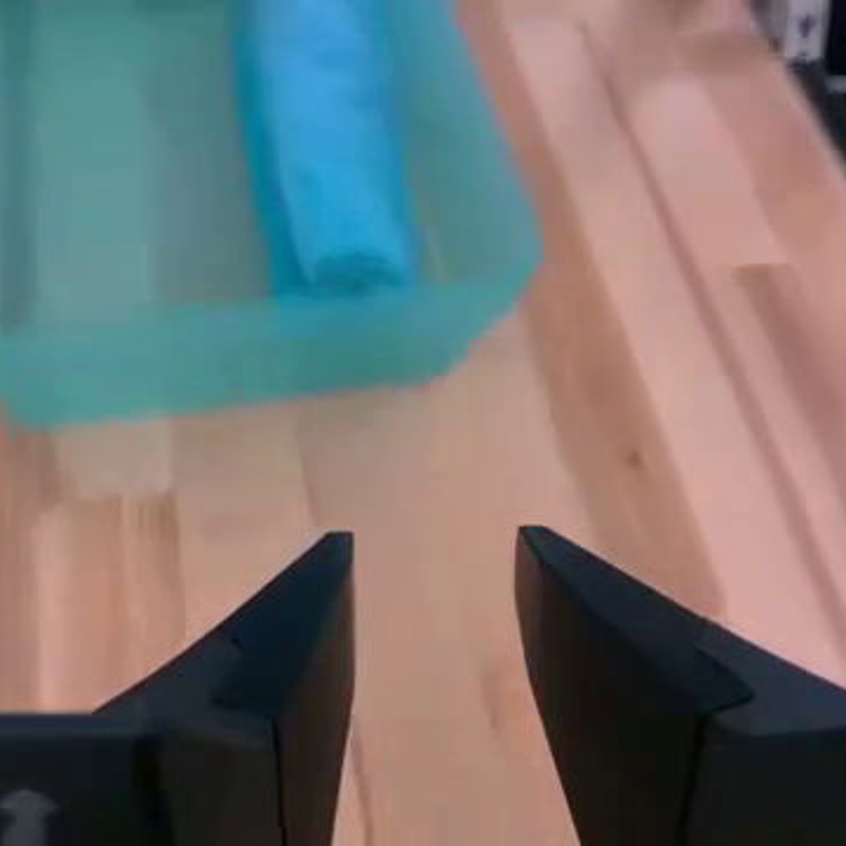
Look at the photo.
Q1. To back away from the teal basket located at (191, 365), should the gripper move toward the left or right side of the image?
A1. right

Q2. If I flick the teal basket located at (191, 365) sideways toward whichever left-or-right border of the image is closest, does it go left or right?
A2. left

